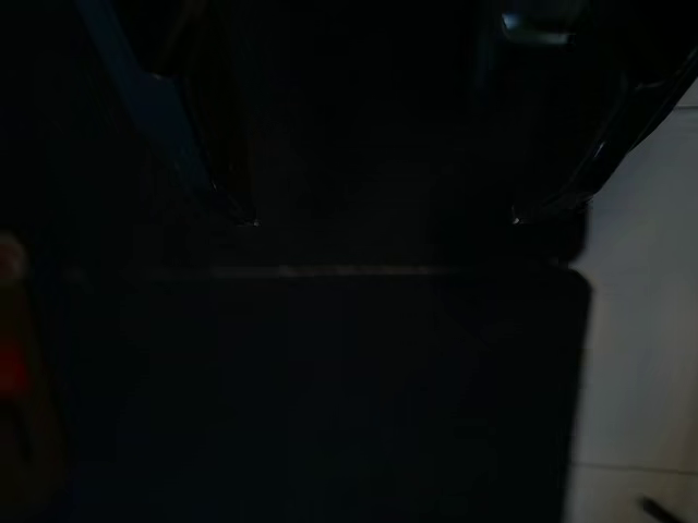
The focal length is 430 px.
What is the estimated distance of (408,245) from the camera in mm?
671

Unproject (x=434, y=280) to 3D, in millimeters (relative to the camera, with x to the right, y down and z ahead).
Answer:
(133, 18, 678)

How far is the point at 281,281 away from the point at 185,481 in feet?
1.53

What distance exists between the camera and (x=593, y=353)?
2.188ft

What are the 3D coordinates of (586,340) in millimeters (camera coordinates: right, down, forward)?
(365, 110, 664)

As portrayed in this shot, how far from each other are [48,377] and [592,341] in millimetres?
958

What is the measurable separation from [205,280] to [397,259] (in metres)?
0.33

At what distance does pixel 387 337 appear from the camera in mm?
713

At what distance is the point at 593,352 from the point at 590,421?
121 mm

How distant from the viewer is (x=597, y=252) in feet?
2.07

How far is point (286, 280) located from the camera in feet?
2.36

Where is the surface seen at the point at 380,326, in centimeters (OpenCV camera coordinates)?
(5.0, 9.4, 71.2)

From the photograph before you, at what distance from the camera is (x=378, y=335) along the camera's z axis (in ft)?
2.35

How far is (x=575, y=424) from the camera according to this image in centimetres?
70.0

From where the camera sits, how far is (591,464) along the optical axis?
2.344 ft

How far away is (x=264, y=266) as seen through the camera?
0.72 metres
